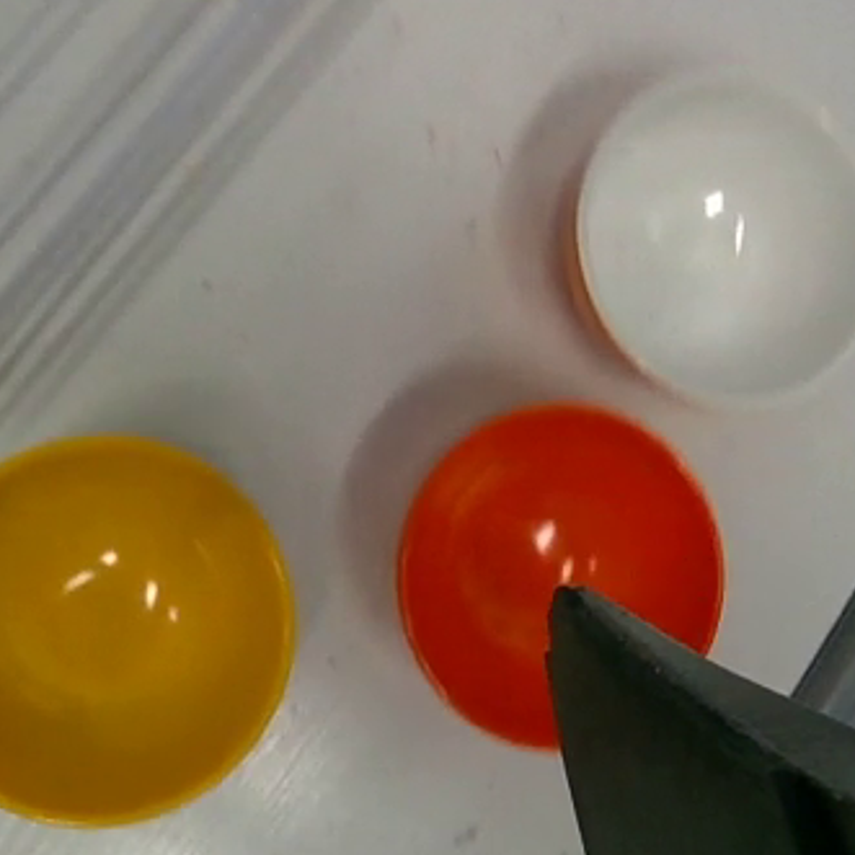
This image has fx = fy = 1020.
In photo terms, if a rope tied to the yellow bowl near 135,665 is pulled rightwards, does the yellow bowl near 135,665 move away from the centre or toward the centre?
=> toward the centre
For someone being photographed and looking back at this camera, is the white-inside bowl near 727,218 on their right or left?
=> left
